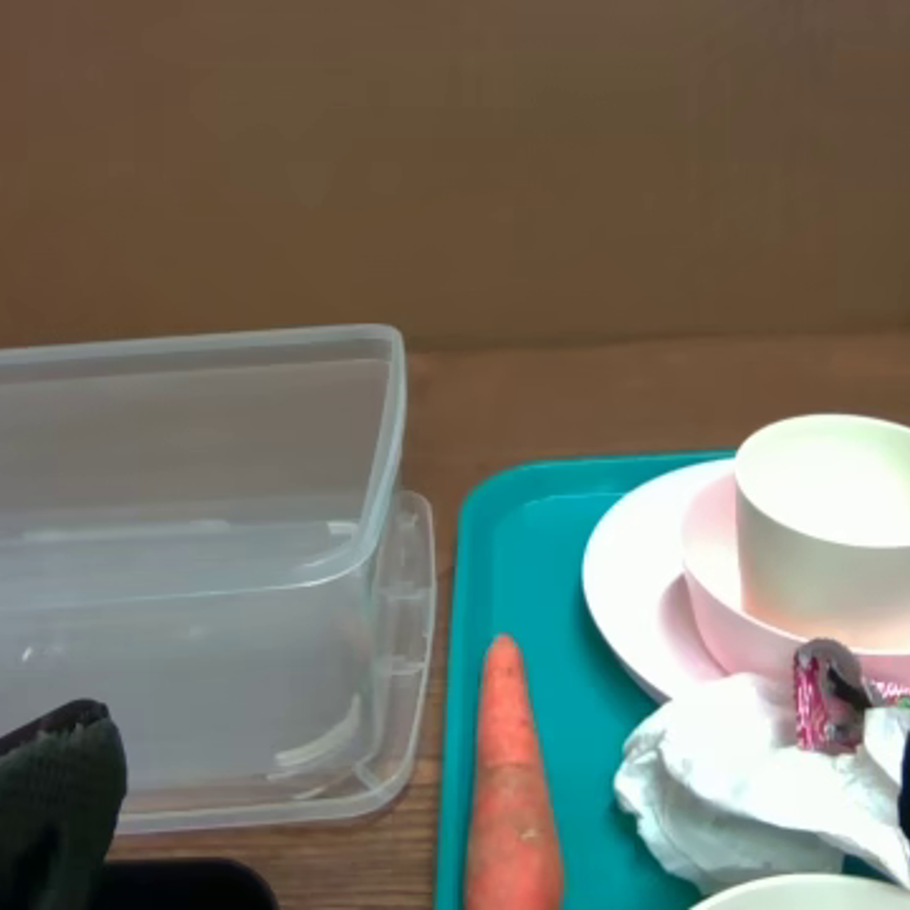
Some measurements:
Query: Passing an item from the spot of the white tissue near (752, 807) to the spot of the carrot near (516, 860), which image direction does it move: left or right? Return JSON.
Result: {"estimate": "left"}
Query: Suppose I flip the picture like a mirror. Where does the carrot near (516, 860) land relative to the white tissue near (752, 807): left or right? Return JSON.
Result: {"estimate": "right"}
